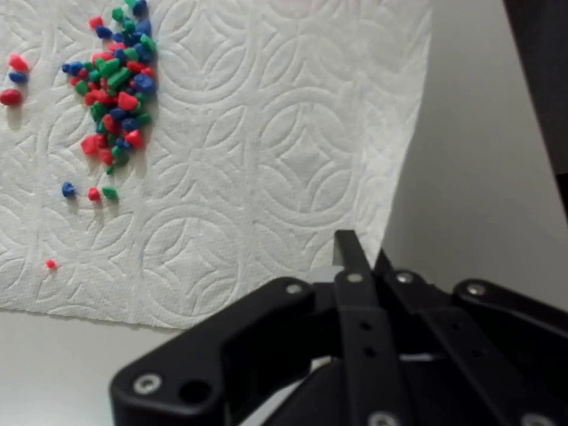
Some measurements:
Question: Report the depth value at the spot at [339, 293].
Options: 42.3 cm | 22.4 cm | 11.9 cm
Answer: 11.9 cm

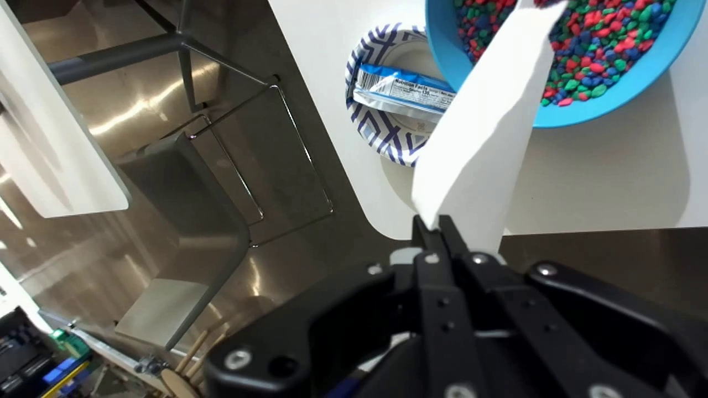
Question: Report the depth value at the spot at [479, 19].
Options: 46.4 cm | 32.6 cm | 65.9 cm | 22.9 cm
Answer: 32.6 cm

